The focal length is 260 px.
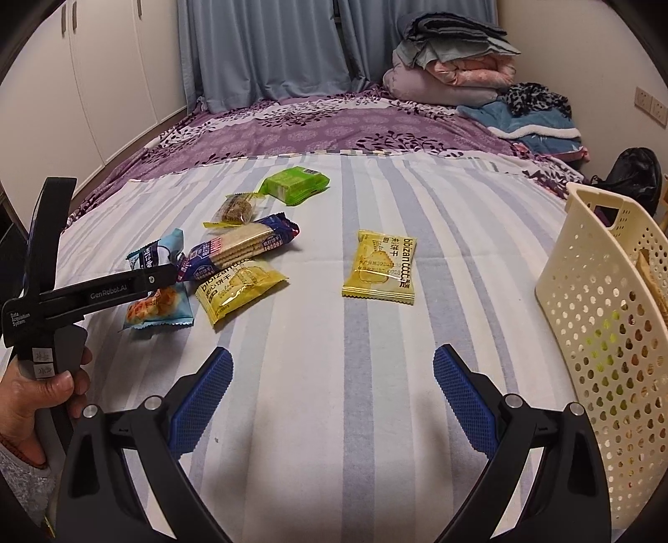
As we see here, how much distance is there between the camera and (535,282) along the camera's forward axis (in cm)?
19.1

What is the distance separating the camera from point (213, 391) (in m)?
0.085

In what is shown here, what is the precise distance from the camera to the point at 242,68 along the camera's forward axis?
0.997 meters

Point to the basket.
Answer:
(601, 334)

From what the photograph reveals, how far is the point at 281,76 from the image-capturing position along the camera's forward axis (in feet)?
3.583

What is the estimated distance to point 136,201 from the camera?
1.397 ft

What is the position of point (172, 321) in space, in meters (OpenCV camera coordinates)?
(-0.137, 0.039, 0.186)

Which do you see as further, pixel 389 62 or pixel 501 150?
pixel 389 62

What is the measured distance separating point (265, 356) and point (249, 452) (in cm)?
6.9

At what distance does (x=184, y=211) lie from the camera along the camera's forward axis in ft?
1.114

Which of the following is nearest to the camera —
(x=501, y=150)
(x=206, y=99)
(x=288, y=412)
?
(x=288, y=412)

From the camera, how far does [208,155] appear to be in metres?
0.703

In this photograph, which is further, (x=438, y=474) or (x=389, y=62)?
(x=389, y=62)

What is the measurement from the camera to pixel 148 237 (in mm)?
300

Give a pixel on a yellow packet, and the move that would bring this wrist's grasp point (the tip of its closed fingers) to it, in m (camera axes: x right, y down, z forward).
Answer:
[382, 267], offset (0.038, -0.043, 0.074)

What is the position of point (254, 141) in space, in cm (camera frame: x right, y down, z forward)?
(-25.5, -43.1, 72.3)

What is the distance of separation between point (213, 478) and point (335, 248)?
0.215 meters

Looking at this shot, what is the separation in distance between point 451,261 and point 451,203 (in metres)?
0.114

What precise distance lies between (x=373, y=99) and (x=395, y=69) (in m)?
0.245
